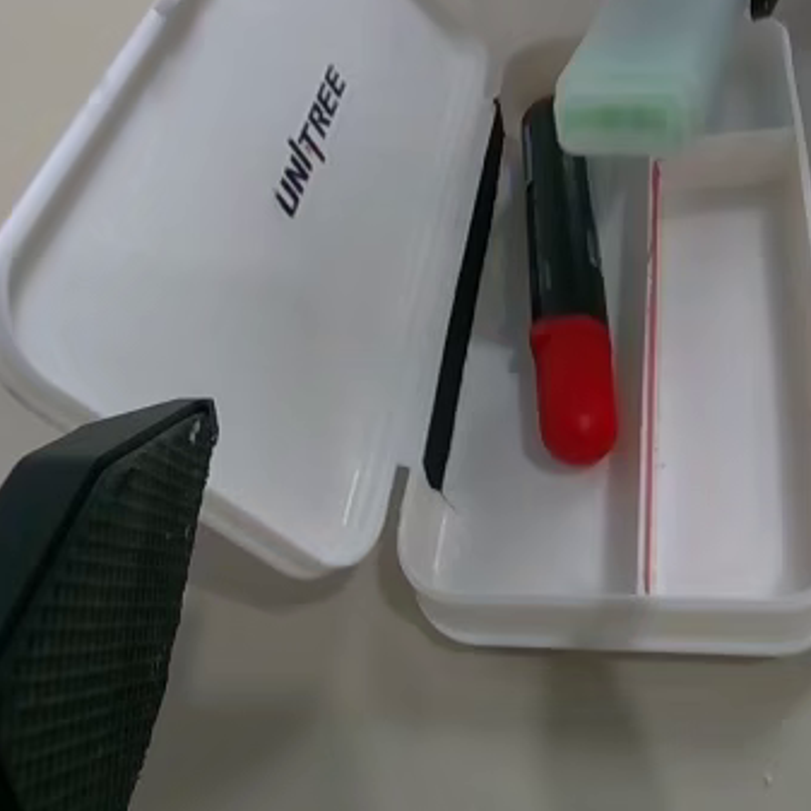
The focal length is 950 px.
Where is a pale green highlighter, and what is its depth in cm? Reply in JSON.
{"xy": [636, 90], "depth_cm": 17.1}
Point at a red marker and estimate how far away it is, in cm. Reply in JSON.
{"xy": [573, 347], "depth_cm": 21.8}
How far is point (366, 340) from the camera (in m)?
0.225
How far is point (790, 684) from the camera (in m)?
0.173
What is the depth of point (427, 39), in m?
0.278
